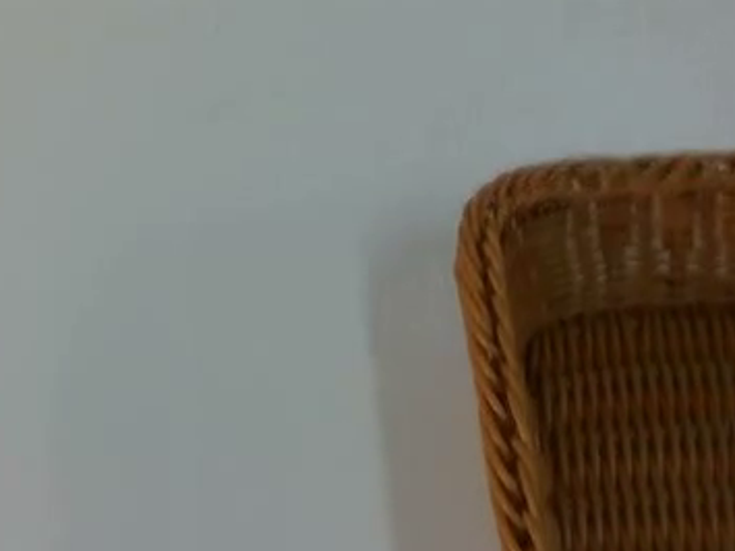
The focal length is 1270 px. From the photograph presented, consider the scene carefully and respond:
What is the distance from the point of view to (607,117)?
544 mm

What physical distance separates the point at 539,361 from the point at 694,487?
6.9cm

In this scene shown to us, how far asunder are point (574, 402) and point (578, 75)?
0.164 meters

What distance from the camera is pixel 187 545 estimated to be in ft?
1.390

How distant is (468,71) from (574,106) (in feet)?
0.152

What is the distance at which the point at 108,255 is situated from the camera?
48.5 centimetres

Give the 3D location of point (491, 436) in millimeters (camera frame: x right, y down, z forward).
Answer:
(38, 49, 388)

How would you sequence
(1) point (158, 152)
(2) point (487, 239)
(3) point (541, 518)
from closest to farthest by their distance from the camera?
(3) point (541, 518), (2) point (487, 239), (1) point (158, 152)

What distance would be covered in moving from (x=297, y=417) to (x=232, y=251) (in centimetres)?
7.6

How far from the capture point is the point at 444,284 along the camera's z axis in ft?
1.613

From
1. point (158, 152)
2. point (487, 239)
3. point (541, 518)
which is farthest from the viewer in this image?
point (158, 152)

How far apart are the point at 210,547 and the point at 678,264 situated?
0.196 m

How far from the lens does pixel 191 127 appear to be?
52.3 centimetres

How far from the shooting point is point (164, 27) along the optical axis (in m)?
0.551

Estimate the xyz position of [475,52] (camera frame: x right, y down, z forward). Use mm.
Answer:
(45, -94, 558)

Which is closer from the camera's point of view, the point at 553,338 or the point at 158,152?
the point at 553,338

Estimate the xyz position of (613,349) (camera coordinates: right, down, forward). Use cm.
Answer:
(8.9, 2.7, 46.9)

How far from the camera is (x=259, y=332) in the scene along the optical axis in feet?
1.551

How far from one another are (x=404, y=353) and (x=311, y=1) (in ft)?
0.587

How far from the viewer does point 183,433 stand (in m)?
0.447

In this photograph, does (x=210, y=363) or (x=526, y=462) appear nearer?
(x=526, y=462)

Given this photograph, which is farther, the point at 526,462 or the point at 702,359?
the point at 702,359

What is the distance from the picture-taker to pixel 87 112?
20.56 inches
